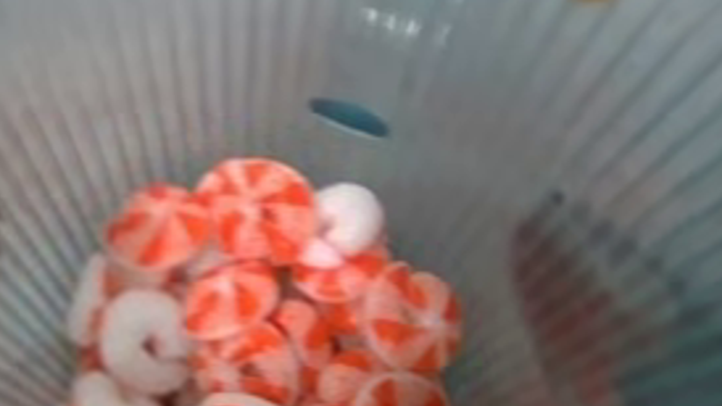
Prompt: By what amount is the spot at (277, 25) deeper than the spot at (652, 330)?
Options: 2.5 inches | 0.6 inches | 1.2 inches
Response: 1.2 inches

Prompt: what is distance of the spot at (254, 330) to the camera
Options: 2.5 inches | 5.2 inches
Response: 5.2 inches

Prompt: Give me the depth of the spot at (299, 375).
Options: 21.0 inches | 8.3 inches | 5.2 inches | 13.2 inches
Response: 5.2 inches

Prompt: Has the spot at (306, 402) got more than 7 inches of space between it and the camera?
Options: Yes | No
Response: No

